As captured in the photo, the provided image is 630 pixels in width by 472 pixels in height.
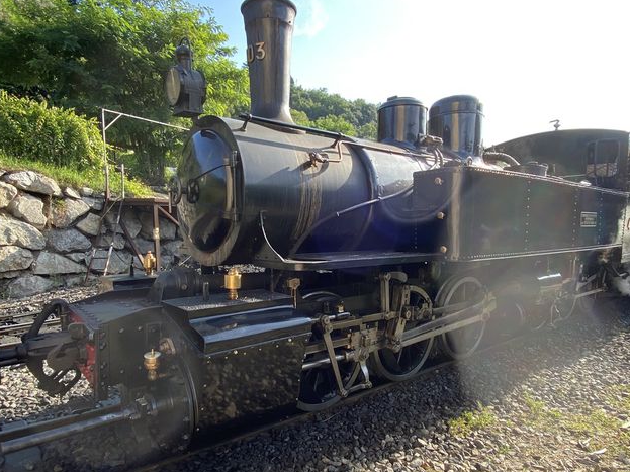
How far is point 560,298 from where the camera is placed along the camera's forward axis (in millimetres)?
6169

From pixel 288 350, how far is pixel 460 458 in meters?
1.45

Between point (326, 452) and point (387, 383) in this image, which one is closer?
point (326, 452)

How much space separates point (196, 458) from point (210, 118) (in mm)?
2501

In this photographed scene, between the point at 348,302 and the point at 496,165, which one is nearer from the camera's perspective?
the point at 348,302

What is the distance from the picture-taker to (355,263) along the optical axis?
3.25m

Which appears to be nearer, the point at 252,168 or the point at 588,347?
the point at 252,168

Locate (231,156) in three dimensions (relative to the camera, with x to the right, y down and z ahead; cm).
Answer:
(-59, -55, 323)

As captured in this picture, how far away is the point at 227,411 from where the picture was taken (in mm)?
2639

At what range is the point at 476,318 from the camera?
4765 millimetres

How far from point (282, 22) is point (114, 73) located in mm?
12440

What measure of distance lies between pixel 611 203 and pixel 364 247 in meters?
4.62

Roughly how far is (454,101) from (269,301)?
4.23m

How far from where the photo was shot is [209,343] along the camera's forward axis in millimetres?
2465

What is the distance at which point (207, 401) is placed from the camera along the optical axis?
2.55m

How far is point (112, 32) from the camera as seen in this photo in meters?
13.9

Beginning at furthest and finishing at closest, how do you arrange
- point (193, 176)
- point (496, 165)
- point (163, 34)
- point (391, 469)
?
point (163, 34)
point (496, 165)
point (193, 176)
point (391, 469)

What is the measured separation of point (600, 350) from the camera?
18.1 feet

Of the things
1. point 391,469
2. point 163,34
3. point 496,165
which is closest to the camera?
point 391,469

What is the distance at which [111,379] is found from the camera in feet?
9.21

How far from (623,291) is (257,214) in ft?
24.7

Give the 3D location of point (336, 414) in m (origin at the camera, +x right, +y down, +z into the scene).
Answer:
(0.17, 1.46, 3.60)

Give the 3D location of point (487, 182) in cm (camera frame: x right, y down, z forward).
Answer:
(153, -46, 406)
